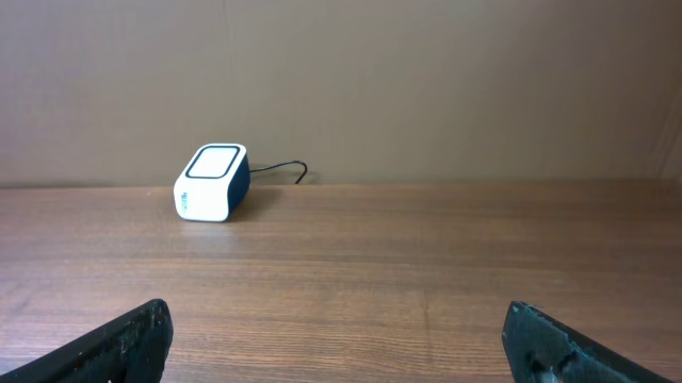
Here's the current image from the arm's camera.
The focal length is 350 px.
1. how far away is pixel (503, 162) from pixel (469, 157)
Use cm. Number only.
6.2
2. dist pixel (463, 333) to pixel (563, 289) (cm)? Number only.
13.6
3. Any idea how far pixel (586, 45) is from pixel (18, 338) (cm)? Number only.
82.2
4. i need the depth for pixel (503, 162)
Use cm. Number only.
62.2
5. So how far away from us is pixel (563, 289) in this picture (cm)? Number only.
36.9
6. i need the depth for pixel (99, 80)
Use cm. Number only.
61.0
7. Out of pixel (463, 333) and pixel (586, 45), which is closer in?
pixel (463, 333)
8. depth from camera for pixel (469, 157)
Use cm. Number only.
62.2
